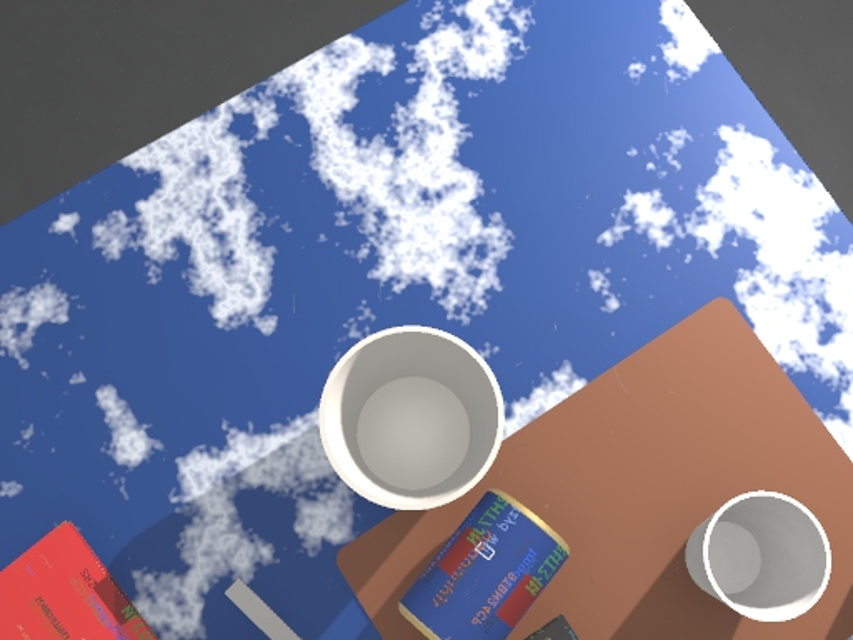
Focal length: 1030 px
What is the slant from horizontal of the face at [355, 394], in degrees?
79°
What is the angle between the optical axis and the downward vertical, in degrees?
14°
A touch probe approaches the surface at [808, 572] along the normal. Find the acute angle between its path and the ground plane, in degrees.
7°
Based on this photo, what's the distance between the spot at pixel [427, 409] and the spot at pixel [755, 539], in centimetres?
26.4 cm
